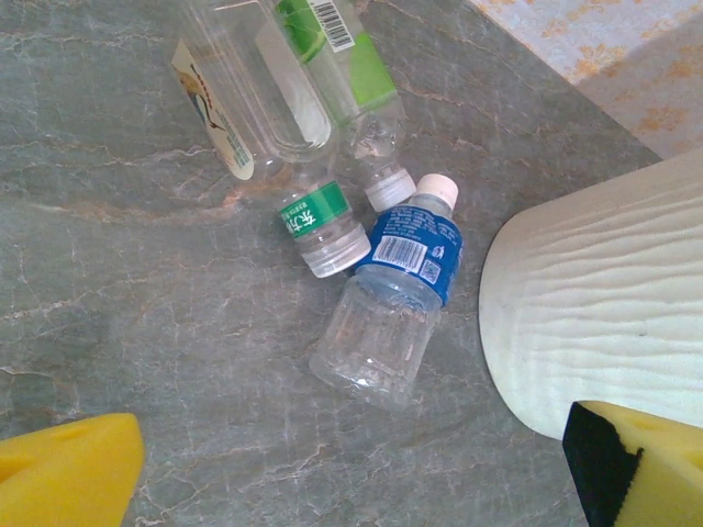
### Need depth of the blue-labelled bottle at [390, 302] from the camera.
About 26.1 cm.

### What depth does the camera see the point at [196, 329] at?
About 24.5 cm.

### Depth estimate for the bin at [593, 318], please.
About 27.8 cm.

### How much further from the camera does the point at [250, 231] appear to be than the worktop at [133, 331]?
About 4.2 cm.

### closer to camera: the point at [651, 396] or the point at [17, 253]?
The point at [17, 253].

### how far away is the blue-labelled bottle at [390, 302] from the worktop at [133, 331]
About 14.4 cm.

